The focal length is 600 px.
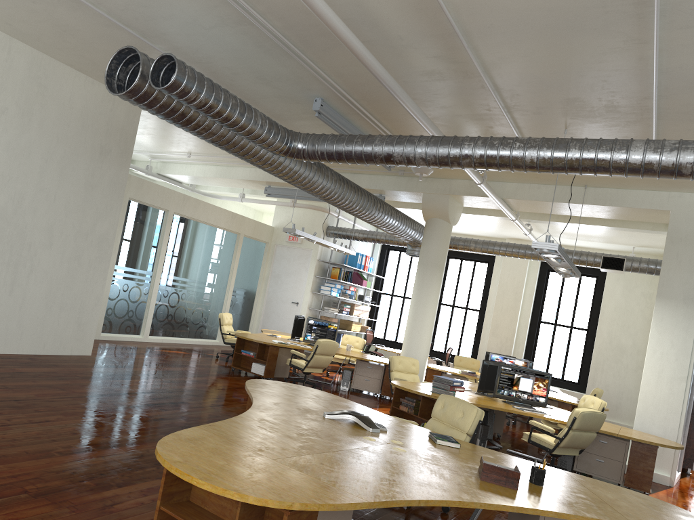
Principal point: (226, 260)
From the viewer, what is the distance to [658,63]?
5.53 meters

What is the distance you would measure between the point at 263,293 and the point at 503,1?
1267 cm

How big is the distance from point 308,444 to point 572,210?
29.5ft

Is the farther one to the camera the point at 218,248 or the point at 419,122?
the point at 218,248

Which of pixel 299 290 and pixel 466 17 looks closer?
pixel 466 17

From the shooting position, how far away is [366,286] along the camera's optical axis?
17834 millimetres

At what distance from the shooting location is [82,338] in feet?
33.1

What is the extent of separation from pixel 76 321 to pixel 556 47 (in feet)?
25.2

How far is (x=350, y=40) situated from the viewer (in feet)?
17.7

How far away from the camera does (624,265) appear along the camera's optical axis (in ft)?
38.6

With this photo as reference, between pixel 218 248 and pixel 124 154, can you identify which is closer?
pixel 124 154

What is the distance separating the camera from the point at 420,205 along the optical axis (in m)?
14.4

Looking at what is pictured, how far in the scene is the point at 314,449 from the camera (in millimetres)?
3905

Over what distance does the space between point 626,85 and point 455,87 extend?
1.67 meters

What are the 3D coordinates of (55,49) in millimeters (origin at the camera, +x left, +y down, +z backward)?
(2414, -2970, -8482)

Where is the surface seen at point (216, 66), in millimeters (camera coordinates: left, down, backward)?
(136, -2538, -7857)

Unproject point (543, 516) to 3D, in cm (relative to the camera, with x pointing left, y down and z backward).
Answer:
(-209, 170, -397)

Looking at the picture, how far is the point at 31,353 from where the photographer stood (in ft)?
30.5

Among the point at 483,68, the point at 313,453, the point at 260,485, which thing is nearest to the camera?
the point at 260,485

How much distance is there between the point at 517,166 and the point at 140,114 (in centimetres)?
644

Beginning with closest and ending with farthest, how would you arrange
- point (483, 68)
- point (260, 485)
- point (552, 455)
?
point (260, 485), point (483, 68), point (552, 455)

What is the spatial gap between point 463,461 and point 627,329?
44.9 feet

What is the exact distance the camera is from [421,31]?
5810 mm
